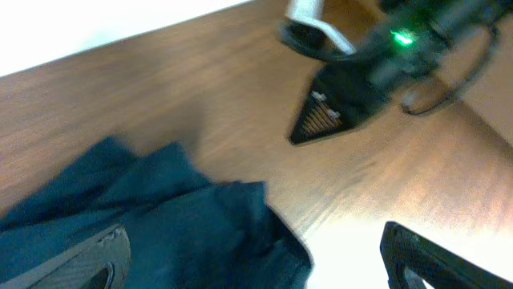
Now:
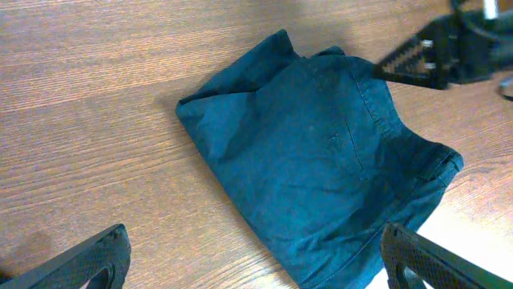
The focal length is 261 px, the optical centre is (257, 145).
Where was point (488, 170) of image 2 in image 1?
[360, 178]
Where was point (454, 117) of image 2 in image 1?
hidden
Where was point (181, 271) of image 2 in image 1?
out of view
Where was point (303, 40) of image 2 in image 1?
[110, 120]
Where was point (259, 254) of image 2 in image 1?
out of view
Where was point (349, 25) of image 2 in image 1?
[166, 86]
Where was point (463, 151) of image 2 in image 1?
[329, 169]
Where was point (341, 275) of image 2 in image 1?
out of view
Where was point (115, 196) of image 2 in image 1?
out of view
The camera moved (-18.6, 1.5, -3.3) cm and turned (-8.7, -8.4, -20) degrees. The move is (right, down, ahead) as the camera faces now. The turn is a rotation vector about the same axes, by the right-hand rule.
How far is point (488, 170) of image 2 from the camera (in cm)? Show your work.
In image 1: (360, 178)
Lens distortion: small
Corrected for the turn = (360, 178) rotated by (8.7, 8.4, 20) degrees = (392, 181)
Disparity in x = 392 − 488 = -96 px
Pixels from centre = 392 − 257 = 135 px
Depth = (focal length × move right − pixels from centre × move ahead) ÷ disparity = (261 × (-18.6) − 135 × (-3.3)) ÷ (-96) = (-4854.6 − (-445.5)) ÷ (-96) = -4409.1 ÷ (-96) = 45.9 cm
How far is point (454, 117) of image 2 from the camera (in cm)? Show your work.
In image 1: hidden, so can't triangulate
Estimated depth ≈ 45.2 cm
